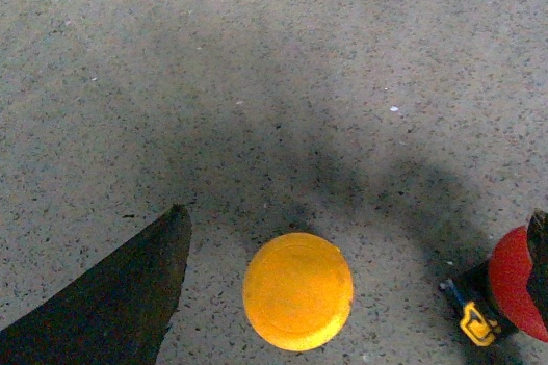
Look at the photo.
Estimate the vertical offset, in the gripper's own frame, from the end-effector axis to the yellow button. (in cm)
down: 4.2
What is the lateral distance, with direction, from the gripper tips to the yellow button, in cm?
left: 1.5
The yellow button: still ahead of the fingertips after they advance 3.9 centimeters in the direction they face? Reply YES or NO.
NO
